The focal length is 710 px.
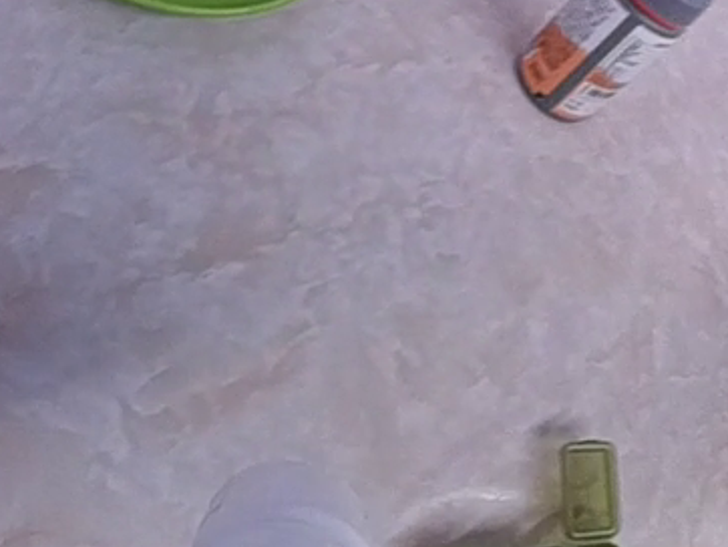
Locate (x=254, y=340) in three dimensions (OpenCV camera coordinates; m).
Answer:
(-0.041, 0.025, 0.262)

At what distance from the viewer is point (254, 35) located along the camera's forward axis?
0.316 metres

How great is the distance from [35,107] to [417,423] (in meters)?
0.198

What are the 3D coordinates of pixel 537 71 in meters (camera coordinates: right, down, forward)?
(0.095, -0.107, 0.365)

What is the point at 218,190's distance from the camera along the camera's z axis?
27.9cm

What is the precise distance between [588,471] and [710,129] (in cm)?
28.9

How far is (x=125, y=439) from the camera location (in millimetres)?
229

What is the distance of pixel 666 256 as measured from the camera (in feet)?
1.244

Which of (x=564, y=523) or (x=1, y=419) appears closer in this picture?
(x=1, y=419)

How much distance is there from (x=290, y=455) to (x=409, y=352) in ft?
0.219

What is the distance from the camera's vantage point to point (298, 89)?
31.4 centimetres

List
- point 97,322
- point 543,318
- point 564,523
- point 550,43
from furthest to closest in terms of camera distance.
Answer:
point 550,43
point 543,318
point 564,523
point 97,322

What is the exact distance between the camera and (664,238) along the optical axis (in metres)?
0.384

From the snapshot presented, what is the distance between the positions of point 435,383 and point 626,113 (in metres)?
0.231

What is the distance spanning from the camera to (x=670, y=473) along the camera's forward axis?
0.325 meters

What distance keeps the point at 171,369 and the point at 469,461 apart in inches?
4.91

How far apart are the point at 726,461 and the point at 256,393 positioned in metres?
0.262

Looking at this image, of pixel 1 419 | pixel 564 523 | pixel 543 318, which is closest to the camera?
pixel 1 419

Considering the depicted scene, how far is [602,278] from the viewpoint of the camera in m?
0.350

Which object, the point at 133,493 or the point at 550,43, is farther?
the point at 550,43

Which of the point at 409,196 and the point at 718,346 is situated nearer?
the point at 409,196

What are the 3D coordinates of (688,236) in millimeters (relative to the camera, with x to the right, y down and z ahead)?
(194, -21, 395)

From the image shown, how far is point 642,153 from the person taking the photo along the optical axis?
0.404 m
